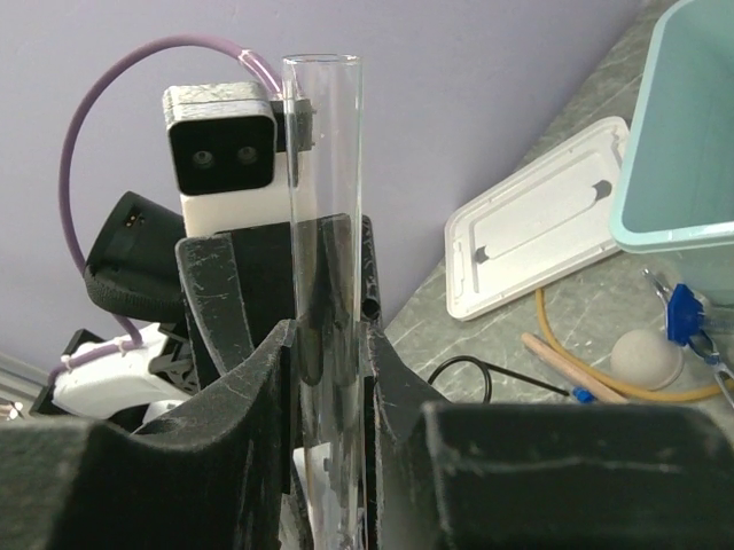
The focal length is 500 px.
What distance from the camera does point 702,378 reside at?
437 millimetres

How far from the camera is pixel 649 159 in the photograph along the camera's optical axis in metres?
0.437

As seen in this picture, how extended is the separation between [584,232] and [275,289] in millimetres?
508

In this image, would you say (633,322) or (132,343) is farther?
(633,322)

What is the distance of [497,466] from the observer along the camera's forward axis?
0.032 meters

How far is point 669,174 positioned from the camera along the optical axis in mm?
448

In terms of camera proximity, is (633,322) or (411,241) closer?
(633,322)

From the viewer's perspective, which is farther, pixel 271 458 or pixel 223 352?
pixel 223 352

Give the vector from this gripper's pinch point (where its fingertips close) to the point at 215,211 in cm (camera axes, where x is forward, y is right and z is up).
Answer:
(6.8, -5.7, 4.6)

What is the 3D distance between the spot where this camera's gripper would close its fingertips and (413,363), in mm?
594

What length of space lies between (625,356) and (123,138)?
2.054 feet

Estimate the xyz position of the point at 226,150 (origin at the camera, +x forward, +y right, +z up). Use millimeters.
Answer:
(199, -57, 50)

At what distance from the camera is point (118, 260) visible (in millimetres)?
258

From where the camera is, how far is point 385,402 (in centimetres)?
8.5

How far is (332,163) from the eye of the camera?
123 mm

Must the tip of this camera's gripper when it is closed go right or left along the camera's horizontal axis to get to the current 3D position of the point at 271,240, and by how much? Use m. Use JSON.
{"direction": "left", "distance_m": 0.031}

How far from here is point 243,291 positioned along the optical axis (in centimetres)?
20.4

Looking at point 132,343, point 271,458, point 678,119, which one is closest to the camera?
point 271,458

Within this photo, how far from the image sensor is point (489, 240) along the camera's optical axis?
738 mm

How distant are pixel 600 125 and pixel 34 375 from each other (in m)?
0.859

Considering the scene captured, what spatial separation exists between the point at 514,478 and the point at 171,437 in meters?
0.050

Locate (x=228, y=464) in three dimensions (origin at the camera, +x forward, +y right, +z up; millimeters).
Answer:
(69, -19, -26)

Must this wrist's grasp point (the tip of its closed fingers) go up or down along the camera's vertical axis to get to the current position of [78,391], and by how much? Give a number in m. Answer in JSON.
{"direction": "down", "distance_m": 0.083}

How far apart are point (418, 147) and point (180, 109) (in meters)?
0.600

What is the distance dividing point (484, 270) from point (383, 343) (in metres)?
0.610

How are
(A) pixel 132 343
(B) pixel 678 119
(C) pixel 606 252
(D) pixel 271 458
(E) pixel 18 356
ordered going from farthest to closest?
(E) pixel 18 356 → (C) pixel 606 252 → (B) pixel 678 119 → (A) pixel 132 343 → (D) pixel 271 458

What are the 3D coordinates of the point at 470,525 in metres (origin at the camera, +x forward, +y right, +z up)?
(0.032, 0.007, -0.016)
